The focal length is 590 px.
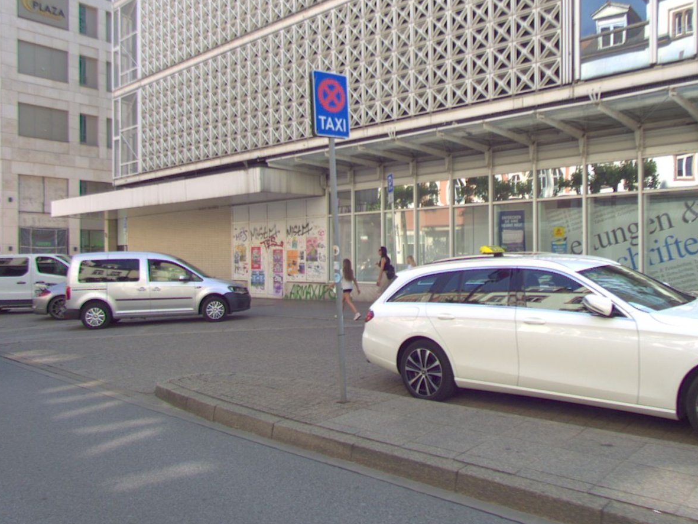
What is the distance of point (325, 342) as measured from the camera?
10.6 meters

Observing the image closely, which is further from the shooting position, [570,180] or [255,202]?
[255,202]

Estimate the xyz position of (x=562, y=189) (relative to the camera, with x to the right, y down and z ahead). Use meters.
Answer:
(5.27, -1.72, 14.15)

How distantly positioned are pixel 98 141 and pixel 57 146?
10.0ft

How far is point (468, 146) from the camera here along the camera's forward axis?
52.6 feet

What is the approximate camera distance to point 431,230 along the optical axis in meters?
19.7

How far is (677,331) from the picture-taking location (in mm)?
4453

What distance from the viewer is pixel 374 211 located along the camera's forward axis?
70.6 feet

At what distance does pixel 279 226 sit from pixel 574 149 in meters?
11.3

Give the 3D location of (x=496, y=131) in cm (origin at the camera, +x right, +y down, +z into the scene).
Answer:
(395, -339, 1544)

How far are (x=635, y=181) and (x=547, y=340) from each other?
1208 centimetres

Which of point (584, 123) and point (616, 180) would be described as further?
point (616, 180)

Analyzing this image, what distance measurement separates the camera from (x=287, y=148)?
20.1 metres

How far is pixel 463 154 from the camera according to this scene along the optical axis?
1630 centimetres

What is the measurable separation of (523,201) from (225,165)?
1209cm

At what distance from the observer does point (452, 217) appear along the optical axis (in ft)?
62.9

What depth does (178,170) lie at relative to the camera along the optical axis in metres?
25.2

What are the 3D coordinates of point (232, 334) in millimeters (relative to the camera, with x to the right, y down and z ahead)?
(-2334, 1432, 12183)

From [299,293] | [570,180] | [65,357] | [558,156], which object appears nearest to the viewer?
[65,357]

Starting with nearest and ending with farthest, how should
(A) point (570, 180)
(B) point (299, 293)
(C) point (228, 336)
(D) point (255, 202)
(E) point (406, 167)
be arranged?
1. (C) point (228, 336)
2. (A) point (570, 180)
3. (E) point (406, 167)
4. (B) point (299, 293)
5. (D) point (255, 202)

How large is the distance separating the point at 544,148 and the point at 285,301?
1057cm

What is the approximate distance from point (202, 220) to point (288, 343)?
16.1m
